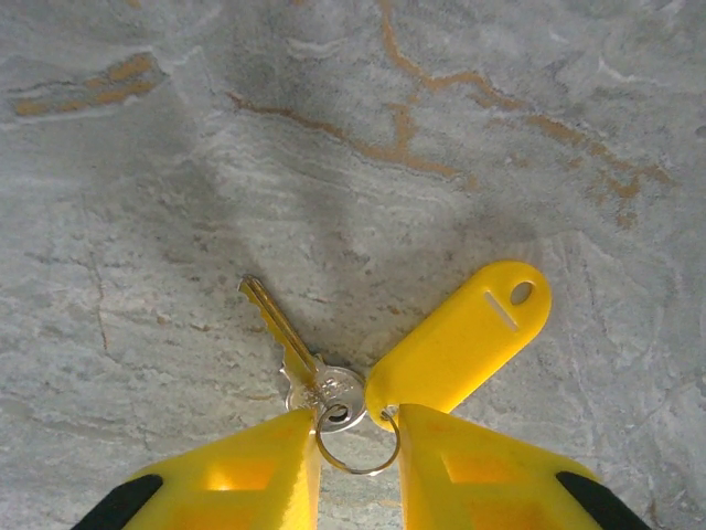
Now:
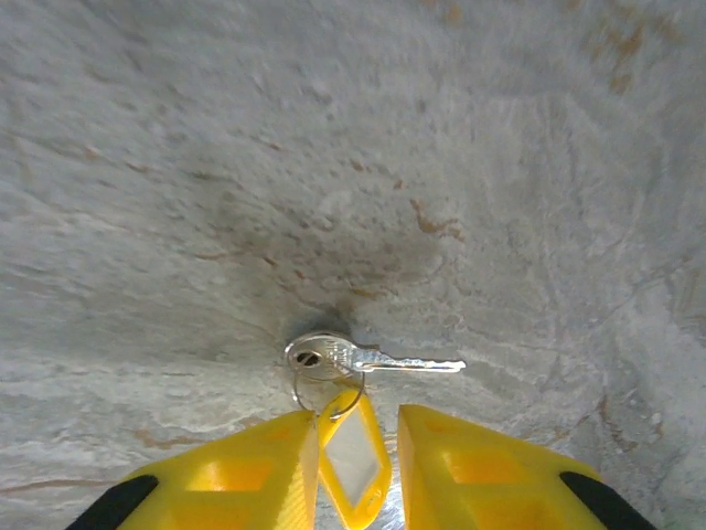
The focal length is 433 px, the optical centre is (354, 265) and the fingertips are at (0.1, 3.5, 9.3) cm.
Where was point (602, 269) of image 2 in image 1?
[632, 379]
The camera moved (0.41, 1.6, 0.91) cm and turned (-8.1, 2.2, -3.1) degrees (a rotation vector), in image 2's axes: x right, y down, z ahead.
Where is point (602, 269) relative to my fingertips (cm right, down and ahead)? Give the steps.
In image 1: (632, 379)
Lens distortion: small
Without the rotation = (632, 379) rotated by (8.1, -2.2, 3.1) degrees = (597, 327)
Parallax in y = 327 − 269 = 58 px
Pixels from centre = 327 − 265 = 62 px
Depth = (focal length × move down − pixels from centre × move ahead) ÷ parallax = (433 × 1.6 − 62 × 0.91) ÷ 58 = (692.8 − 56.42) ÷ 58 = 636.38 ÷ 58 = 11.0 cm
Right of the camera = (x − centre x) × depth ÷ focal length = (602 − 354) × 11.0 ÷ 433 = 6.3 cm
Down from the camera = (y − centre y) × depth ÷ focal length = (269 − 265) × 11.0 ÷ 433 = 0.1 cm
Offset = (right, down, depth) − fingertips = (6.3, 0.1, 11.0) − (0.1, 3.5, 9.3) = (6.2, -3.4, 1.7) cm
Is that point where the fingertips would close? no
